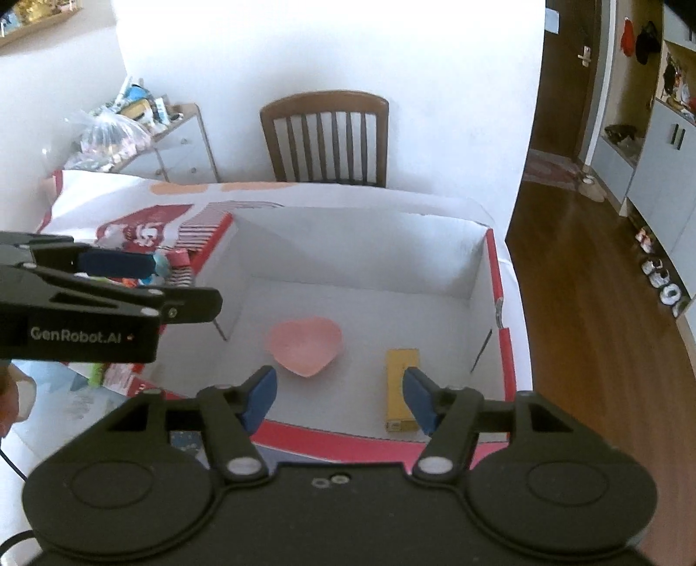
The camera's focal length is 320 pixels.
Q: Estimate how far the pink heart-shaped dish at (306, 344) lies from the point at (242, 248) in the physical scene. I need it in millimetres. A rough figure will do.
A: My estimate is 139 mm.
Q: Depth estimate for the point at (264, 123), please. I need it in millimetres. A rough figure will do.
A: I'd say 995 mm.
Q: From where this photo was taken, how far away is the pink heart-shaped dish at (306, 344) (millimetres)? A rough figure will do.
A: Maybe 313 mm.
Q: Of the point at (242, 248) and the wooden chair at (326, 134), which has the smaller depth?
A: Looks like the point at (242, 248).
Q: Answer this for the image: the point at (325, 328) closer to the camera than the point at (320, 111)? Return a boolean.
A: True
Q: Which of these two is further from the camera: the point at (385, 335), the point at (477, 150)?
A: Probably the point at (477, 150).
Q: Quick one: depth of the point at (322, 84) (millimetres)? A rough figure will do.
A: Its depth is about 936 mm.
